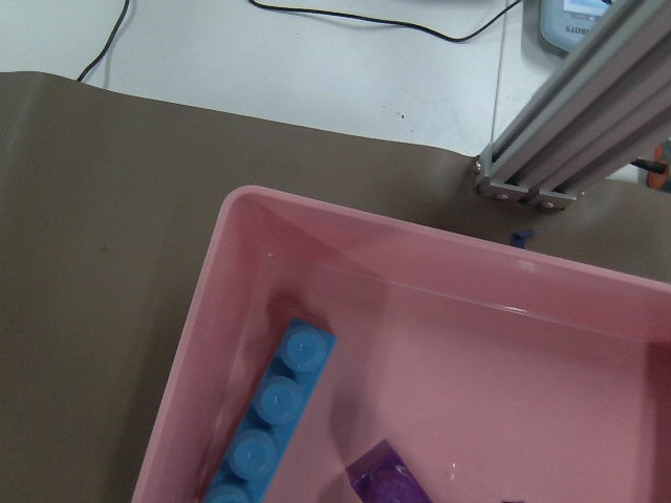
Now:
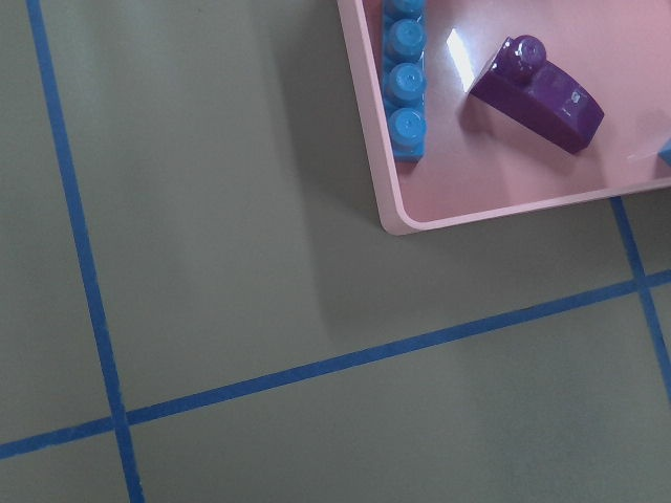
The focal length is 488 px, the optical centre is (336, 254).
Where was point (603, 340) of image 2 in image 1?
out of view
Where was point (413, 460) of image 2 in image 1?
out of view
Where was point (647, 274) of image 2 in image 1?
out of view
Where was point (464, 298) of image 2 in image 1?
out of view
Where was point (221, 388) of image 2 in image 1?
out of view
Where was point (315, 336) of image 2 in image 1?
out of view
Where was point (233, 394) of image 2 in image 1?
out of view
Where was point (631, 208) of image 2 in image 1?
out of view
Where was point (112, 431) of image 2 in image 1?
out of view
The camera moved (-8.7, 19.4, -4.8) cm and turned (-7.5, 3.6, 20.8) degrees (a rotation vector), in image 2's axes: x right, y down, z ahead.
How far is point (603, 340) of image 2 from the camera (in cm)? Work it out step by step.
Match in image 1: out of view, so can't triangulate
Depth by eye: about 37.2 cm
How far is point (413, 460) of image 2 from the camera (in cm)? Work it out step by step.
Match in image 1: out of view, so can't triangulate
Depth by eye: about 35.3 cm
